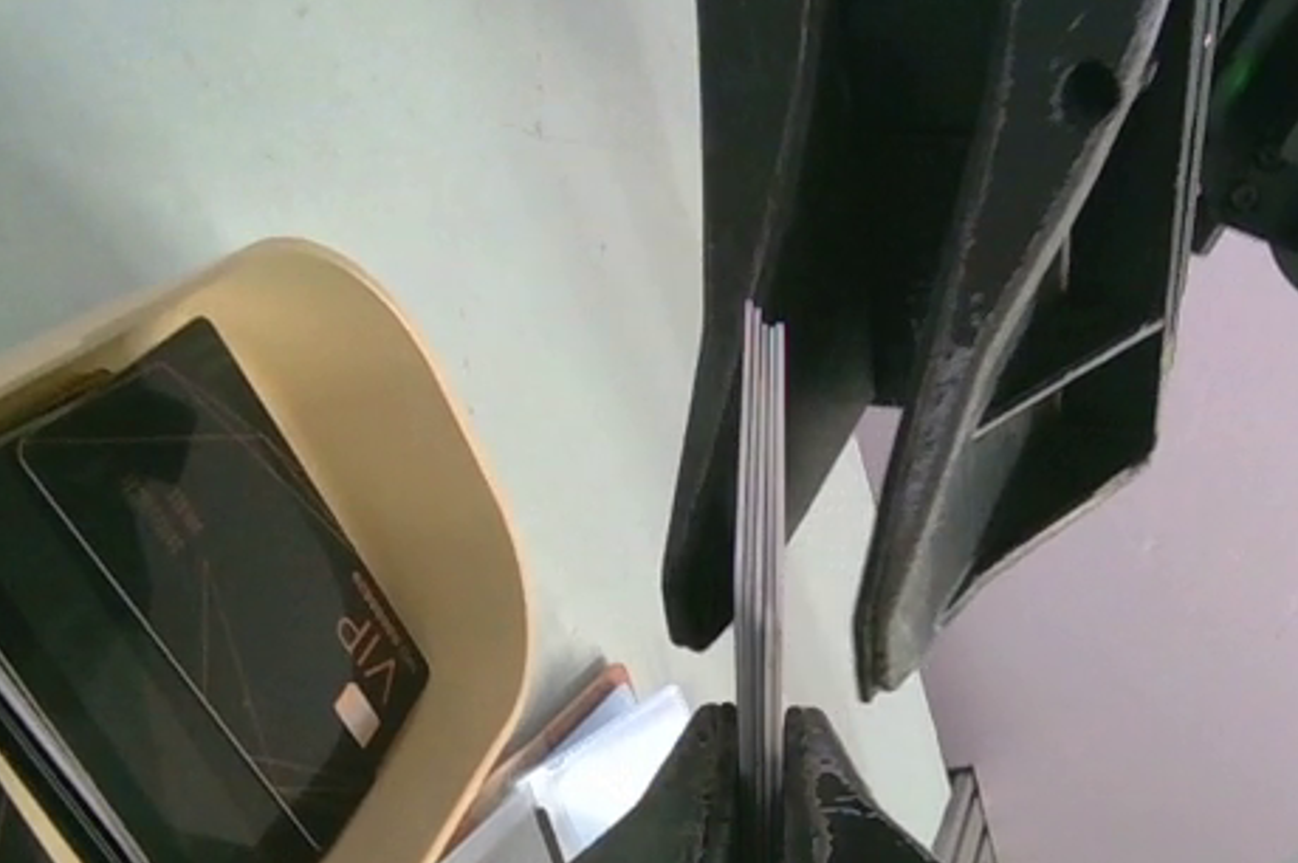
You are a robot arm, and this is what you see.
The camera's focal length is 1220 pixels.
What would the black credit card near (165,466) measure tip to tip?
approx. 83 millimetres
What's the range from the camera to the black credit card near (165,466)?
approx. 201 millimetres
